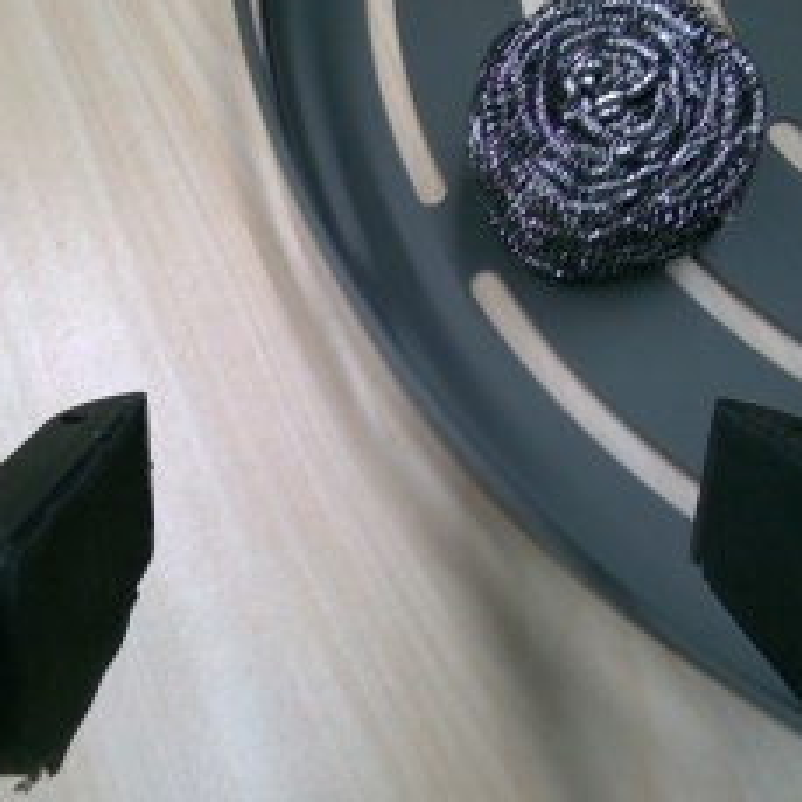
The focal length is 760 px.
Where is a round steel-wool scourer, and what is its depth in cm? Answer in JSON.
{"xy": [614, 120], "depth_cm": 14.7}
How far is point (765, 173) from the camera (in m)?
0.18
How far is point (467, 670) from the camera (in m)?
0.17
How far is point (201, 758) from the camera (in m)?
0.17
